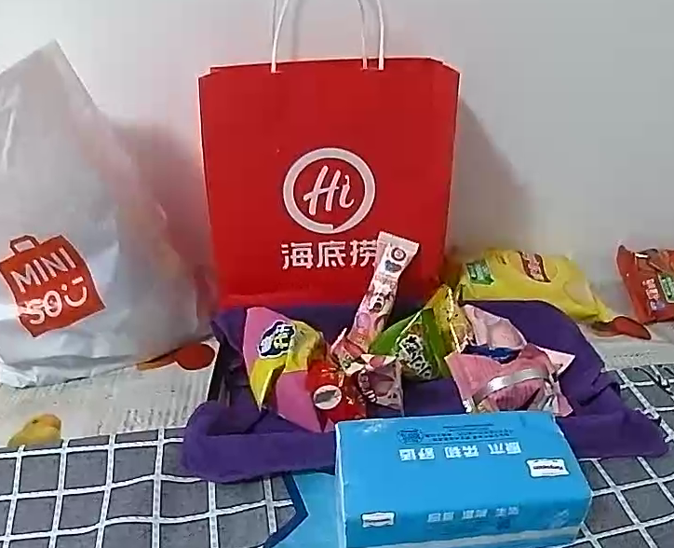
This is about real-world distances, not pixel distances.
how far the spot at pixel (347, 506) from the spot at pixel (460, 51)
Roughly is fine.
The real-world distance between the spot at pixel (347, 506) and the spot at pixel (460, 51) is approximately 48 cm.
How far is the spot at pixel (660, 58) from me, looking through this camera? Roughly is fine.
Measured from the camera, the spot at pixel (660, 58) is 59 cm away.
Along the viewing direction, how far away is the spot at pixel (1, 261)? Roughly is fine.
By my estimate, the spot at pixel (1, 261) is 48 cm from the camera.
Find the depth of the spot at pixel (460, 51). Roughly is fine.
The spot at pixel (460, 51) lies at roughly 58 cm from the camera.
Answer this for the image: the spot at pixel (347, 506) closer to the camera than the spot at pixel (521, 97)? Yes or no?
Yes
So how far away from us is the spot at pixel (64, 529) in this picture? Roughly is fine.
From where the picture was taken, the spot at pixel (64, 529) is about 35 cm away.
